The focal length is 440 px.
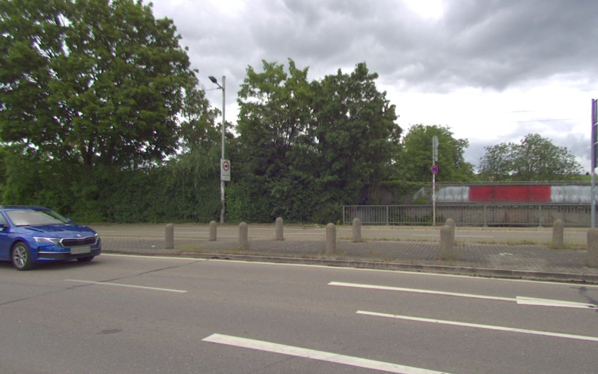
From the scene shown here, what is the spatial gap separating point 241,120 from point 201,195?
496 cm

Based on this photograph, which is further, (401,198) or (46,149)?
(46,149)

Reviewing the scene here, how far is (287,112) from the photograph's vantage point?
26664 millimetres

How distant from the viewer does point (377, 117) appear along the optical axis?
81.4 feet

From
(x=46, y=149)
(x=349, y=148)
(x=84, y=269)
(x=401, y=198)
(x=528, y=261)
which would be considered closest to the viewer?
(x=528, y=261)

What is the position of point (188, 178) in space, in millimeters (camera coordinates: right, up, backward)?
(-6800, 485, -26791)

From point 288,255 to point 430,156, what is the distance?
3323 centimetres

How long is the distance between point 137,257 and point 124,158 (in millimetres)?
18846

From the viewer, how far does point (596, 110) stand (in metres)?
11.0

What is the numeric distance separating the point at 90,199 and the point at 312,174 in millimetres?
16063

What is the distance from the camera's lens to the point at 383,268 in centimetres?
906

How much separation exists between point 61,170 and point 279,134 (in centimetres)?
1605

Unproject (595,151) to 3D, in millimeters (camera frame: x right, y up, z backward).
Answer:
(7472, 861, -10954)

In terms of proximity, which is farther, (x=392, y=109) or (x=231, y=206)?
(x=392, y=109)

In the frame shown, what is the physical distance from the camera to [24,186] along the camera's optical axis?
31098 millimetres

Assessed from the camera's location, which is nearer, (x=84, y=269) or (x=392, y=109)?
(x=84, y=269)

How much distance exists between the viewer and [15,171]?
1184 inches

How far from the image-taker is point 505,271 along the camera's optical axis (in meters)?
8.04

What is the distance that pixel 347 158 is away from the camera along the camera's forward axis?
2419 cm

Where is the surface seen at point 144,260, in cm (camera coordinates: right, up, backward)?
(-405, -187, -1143)

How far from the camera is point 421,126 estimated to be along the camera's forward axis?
42055 millimetres

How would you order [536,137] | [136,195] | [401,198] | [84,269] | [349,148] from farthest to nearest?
1. [536,137]
2. [401,198]
3. [136,195]
4. [349,148]
5. [84,269]

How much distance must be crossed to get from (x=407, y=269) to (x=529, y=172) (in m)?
43.9
